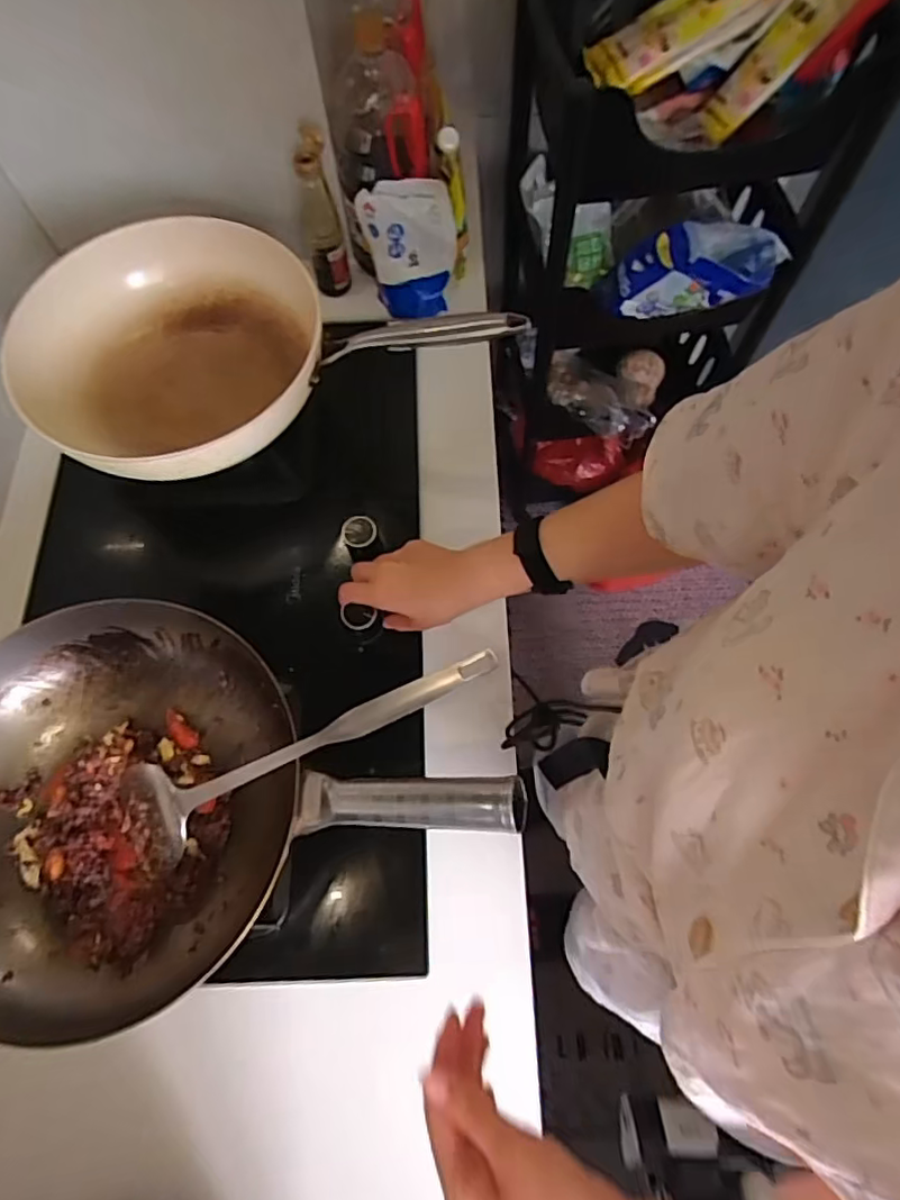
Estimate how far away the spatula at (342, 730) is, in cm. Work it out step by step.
Edge pixels: (158, 851), (490, 651)
Actual size ≈ 30.4 cm
Apparent size = √((490 − 158)² + (851 − 651)²) = 388 px
Focal length ≈ 650 px
Depth = focal length × actual size / apparent size = 650 × 30.4 / 388 = 50.9 cm
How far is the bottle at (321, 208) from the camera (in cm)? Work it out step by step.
Edge pixels: (299, 121), (336, 297)
Actual size ≈ 22.4 cm
Apparent size = √((336 − 299)² + (297 − 121)²) = 180 px
Depth = focal length × actual size / apparent size = 650 × 22.4 / 180 = 80.9 cm
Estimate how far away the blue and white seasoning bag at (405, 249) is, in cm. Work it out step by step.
Edge pixels: (393, 180), (430, 318)
Actual size ≈ 18.1 cm
Apparent size = √((430 − 393)² + (318 − 180)²) = 143 px
Depth = focal length × actual size / apparent size = 650 × 18.1 / 143 = 82.3 cm
